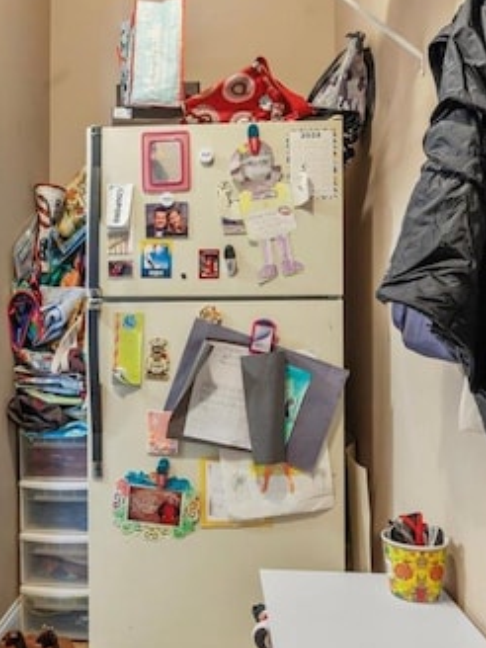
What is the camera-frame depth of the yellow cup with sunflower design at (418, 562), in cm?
124.8
